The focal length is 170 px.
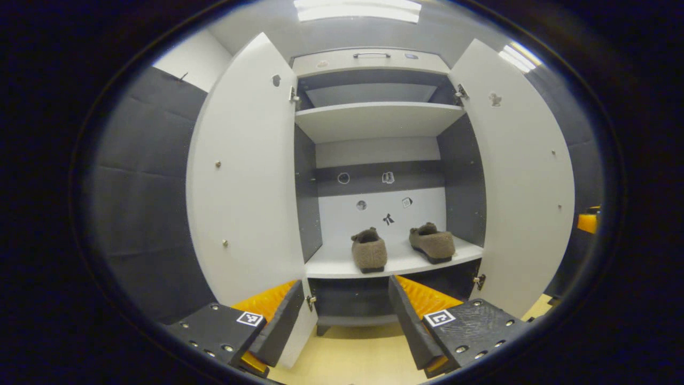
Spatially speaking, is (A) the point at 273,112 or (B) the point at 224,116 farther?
(A) the point at 273,112

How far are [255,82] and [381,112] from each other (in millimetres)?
349

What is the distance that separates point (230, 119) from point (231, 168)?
83 millimetres

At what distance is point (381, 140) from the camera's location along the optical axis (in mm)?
649

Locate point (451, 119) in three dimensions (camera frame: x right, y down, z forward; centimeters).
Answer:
(36.6, -28.3, 43.1)

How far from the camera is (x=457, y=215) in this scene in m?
0.518

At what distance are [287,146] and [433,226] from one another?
1.494 ft

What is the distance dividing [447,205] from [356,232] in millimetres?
393

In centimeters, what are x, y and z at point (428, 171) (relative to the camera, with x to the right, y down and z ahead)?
(35.6, -10.7, 63.3)

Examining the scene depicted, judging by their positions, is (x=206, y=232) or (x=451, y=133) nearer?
(x=206, y=232)

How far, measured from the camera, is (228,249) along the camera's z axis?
6.90 inches

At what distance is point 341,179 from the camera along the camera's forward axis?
2.167 feet

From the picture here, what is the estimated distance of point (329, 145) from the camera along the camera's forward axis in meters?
0.662

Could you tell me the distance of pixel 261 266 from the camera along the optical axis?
23.4 cm

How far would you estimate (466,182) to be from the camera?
445 millimetres

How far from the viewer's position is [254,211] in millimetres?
243

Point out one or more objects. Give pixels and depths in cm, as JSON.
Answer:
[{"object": "white shoe cabinet", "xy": [374, 120], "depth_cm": 48.7}]

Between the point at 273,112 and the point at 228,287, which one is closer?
the point at 228,287
